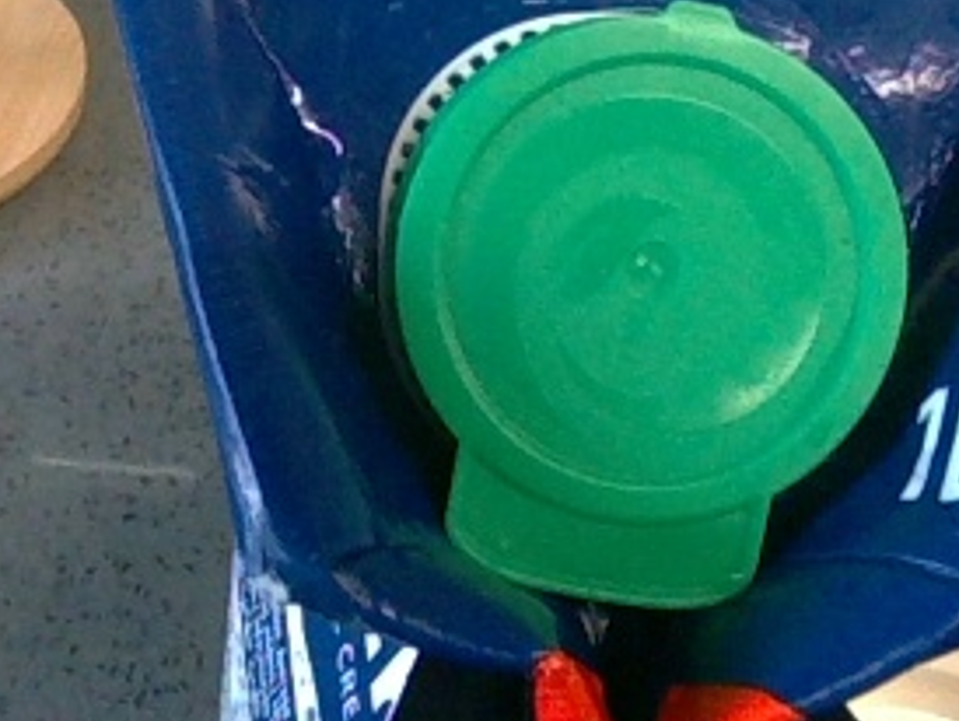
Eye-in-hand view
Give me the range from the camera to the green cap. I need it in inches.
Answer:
Approximately 3.1 inches
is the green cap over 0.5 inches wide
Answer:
Yes
